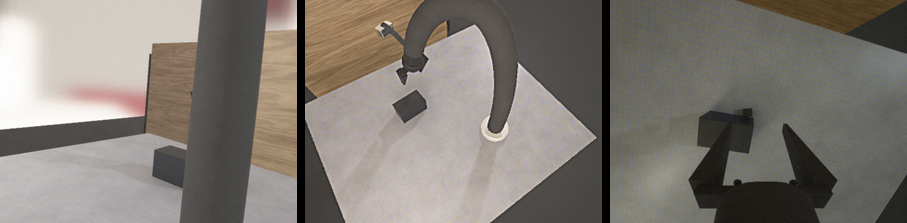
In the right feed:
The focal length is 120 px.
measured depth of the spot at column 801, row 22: 9.0 inches
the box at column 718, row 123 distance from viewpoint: 8.0 inches
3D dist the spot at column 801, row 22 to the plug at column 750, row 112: 7.7 inches
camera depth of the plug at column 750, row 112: 9.7 inches
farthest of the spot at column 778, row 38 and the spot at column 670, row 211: the spot at column 670, row 211
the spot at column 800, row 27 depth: 9.1 inches
